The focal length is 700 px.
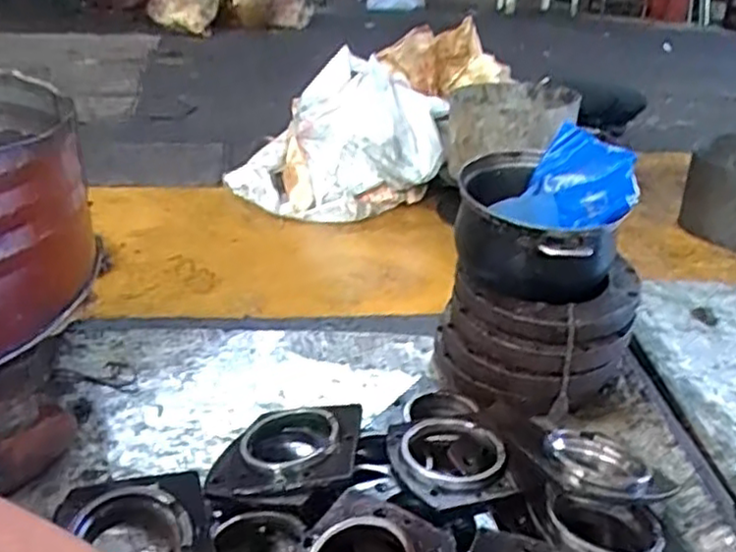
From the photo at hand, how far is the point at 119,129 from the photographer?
1351 millimetres

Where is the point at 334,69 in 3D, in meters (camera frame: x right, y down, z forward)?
(-0.069, -0.427, 1.437)

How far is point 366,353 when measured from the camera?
100.9 cm

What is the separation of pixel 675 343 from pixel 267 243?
0.699 meters

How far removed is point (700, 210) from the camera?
56.63 inches

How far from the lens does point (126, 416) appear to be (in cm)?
85.0

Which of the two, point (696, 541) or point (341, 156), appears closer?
point (696, 541)

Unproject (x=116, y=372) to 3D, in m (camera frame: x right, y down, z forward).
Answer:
(-0.326, 0.125, 0.902)

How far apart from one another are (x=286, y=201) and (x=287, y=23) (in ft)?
3.885

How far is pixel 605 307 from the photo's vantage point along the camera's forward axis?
2.929 feet

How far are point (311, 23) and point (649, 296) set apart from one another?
1.730 m

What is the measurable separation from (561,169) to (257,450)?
0.551 metres

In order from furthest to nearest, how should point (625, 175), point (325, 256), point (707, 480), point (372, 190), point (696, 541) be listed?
point (372, 190) → point (325, 256) → point (625, 175) → point (707, 480) → point (696, 541)

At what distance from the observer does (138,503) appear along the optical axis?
0.677 meters

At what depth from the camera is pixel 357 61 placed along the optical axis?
1.435 meters

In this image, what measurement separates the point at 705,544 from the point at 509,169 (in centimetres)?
52.0

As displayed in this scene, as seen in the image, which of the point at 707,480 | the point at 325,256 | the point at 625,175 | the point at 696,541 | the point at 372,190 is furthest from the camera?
the point at 372,190

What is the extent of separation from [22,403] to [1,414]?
0.022 metres

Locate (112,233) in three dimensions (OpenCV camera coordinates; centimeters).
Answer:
(-44.1, -7.4, 120.1)

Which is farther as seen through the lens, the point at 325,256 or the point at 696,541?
the point at 325,256

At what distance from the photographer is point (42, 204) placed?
2.087ft

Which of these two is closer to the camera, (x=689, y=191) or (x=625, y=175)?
(x=625, y=175)

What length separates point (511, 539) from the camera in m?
0.650
